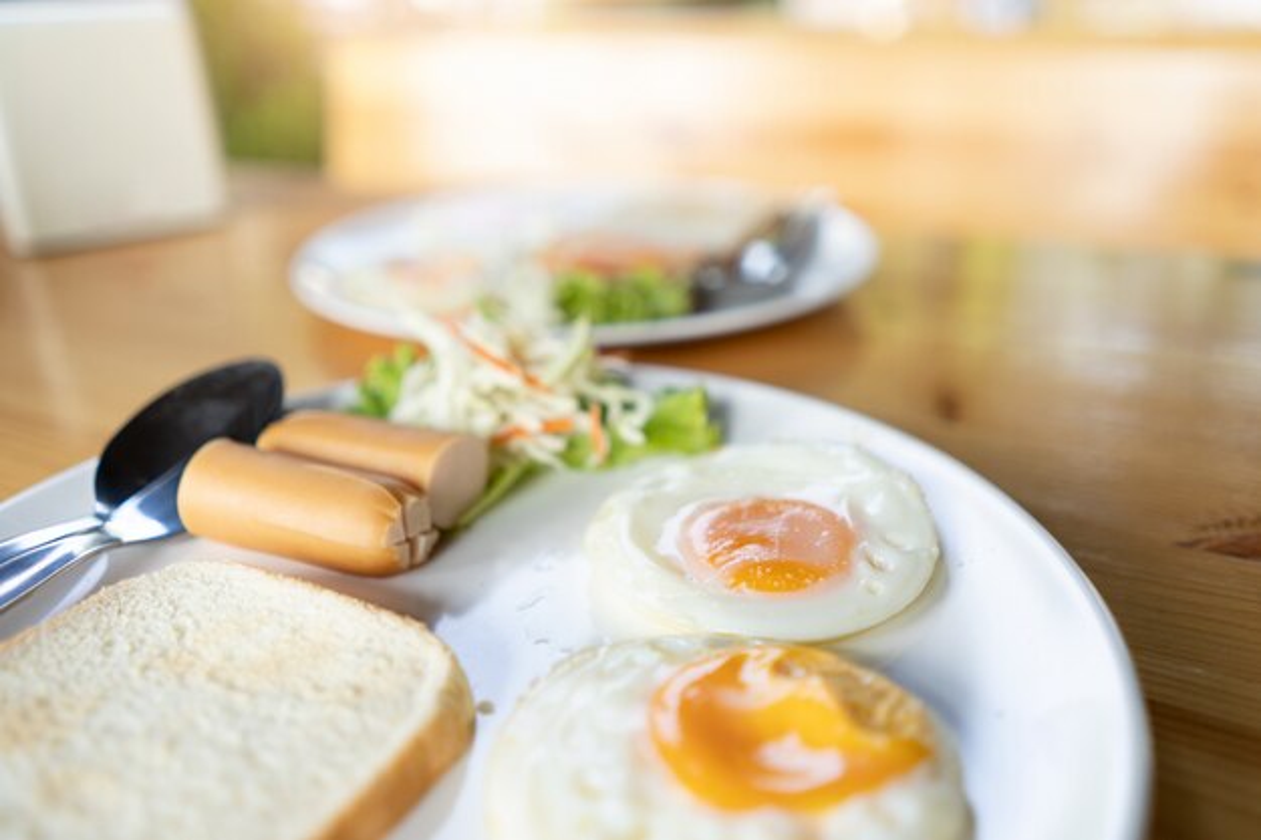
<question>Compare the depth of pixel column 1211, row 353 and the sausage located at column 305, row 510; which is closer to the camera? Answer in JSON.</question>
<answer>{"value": "sausage located at column 305, row 510"}</answer>
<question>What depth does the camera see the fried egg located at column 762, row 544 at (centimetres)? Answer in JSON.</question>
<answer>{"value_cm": 34.0}</answer>
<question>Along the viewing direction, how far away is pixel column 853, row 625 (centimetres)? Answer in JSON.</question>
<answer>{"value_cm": 32.0}</answer>
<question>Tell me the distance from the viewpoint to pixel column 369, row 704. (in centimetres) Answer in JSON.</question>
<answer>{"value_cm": 30.5}</answer>
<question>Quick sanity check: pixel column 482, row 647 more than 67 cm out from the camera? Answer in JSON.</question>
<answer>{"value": false}</answer>
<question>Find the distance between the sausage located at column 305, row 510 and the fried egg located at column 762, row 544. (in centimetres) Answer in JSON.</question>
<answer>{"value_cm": 10.9}</answer>
